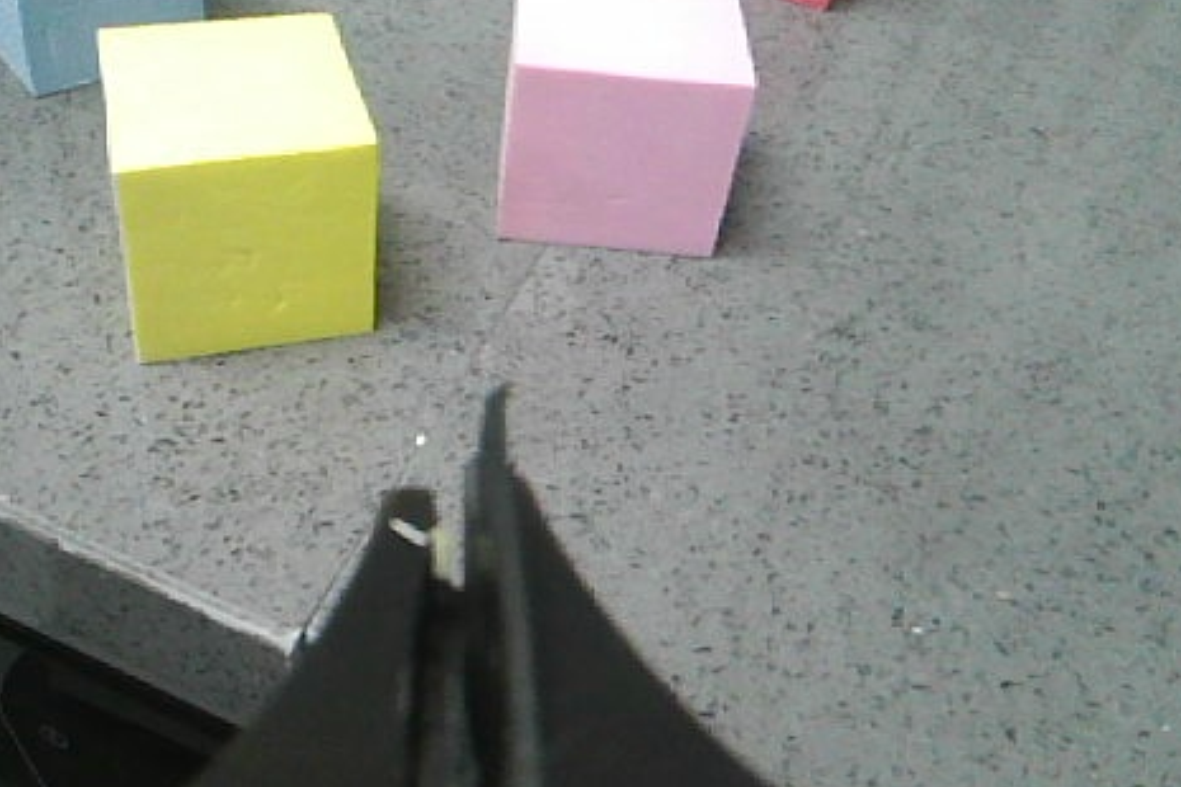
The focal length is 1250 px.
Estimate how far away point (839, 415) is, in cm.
31.6
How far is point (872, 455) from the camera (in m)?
0.307
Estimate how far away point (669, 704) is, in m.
0.077
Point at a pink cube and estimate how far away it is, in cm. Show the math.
Position in the image: (633, 74)
Endpoints: (506, 94), (746, 117)
Size in the image = √((746 - 506)² + (117 - 94)²) = 241 px
True size ≈ 6.3 cm
Depth = focal length · true size / size in the image = 1250 · 6.3 / 241 = 32.7 cm
